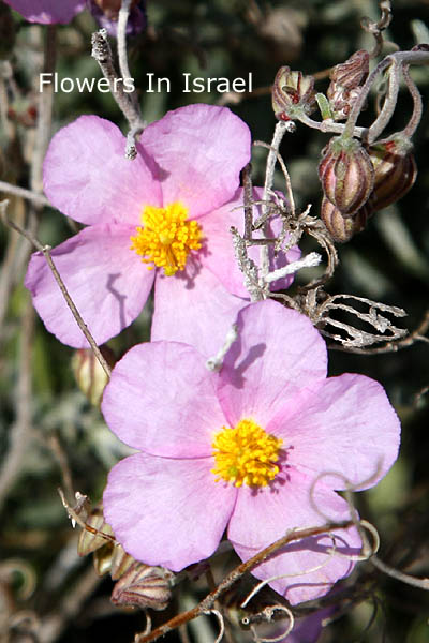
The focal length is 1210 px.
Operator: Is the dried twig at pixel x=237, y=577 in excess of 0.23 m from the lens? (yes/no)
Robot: No
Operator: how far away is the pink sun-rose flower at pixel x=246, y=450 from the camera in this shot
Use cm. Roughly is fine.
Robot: 11 cm
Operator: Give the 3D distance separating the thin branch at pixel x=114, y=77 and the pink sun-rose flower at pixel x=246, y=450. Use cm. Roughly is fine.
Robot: 4 cm
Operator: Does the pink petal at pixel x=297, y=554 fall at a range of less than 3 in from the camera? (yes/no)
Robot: No
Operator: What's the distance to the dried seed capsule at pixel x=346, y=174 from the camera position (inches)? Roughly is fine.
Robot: 4 in
